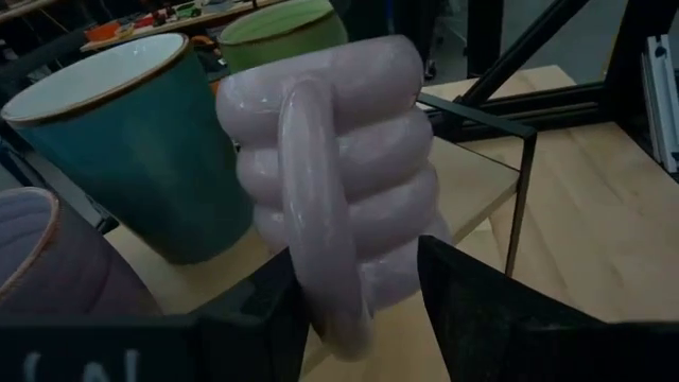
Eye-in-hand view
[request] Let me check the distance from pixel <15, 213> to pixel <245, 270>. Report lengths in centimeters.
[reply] 11.1cm.
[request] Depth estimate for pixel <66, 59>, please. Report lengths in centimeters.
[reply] 286.3cm.
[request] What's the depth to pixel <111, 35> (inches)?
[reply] 99.1in.
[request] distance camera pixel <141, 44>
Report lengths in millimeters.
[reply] 197mm.
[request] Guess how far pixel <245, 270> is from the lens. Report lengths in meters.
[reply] 0.213m.
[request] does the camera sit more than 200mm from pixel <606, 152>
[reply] Yes.
